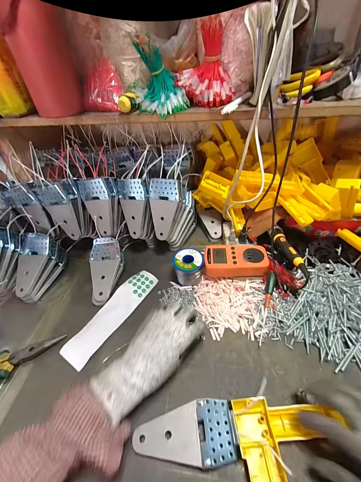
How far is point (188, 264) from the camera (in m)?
0.459
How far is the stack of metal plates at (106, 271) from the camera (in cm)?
50.4
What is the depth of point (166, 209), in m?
0.488
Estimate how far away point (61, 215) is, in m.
0.478
